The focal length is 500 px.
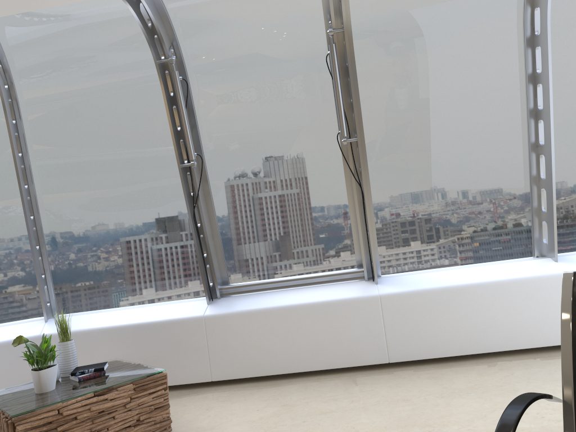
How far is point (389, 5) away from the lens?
4.06 metres

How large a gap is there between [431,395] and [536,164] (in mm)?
2252

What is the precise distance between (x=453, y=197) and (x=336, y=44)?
1.71 metres

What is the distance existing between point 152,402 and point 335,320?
64.8 inches

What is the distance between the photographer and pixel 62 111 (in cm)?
456

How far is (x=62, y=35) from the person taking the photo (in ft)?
13.6

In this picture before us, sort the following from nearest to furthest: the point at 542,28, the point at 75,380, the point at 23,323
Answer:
the point at 75,380
the point at 542,28
the point at 23,323

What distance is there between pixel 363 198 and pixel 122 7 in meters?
2.49

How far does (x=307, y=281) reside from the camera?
4625 millimetres

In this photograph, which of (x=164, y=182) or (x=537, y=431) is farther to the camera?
(x=164, y=182)

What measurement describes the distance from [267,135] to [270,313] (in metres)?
1.58

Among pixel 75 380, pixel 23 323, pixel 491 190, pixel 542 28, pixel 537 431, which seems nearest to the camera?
pixel 537 431

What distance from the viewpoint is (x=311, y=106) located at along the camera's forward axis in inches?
173

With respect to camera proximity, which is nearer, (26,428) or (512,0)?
(26,428)

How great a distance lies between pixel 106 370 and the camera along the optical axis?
363 centimetres

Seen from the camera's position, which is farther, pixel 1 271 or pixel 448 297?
pixel 1 271

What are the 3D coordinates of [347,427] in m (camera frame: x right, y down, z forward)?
(0.37, 1.30, 3.07)

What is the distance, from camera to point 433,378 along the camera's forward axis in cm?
380

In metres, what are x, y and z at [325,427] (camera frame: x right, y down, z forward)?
(0.24, 1.32, 3.13)

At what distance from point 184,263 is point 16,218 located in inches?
65.2

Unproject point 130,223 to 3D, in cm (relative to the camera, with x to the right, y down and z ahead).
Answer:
(-151, 7, 478)

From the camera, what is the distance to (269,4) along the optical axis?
4.02m

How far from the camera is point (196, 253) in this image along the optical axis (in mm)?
4815
